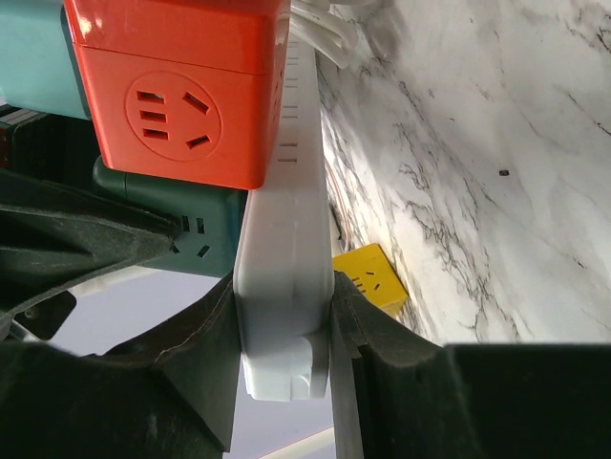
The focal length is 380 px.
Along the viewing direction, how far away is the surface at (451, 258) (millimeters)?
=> 244 millimeters
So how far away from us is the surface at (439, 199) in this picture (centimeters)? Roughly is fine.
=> 23 centimeters
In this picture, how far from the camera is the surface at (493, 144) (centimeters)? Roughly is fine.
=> 18 centimeters
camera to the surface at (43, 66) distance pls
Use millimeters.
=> 130 millimeters
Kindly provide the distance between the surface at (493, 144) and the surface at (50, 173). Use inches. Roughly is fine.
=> 9 inches
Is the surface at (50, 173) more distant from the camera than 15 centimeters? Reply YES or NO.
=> YES
